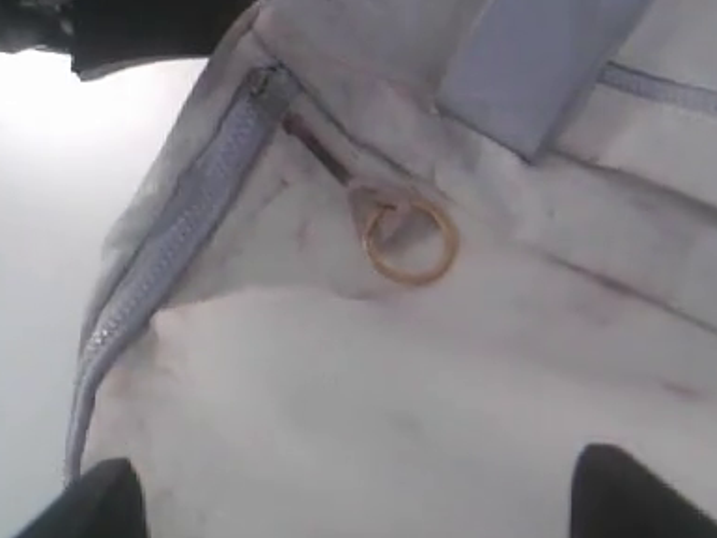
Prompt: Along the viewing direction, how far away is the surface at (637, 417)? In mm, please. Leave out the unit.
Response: 241

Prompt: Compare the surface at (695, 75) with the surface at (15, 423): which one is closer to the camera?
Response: surface at (695, 75)

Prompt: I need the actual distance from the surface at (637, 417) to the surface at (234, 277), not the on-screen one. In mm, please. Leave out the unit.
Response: 138

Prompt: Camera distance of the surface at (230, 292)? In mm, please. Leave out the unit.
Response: 307

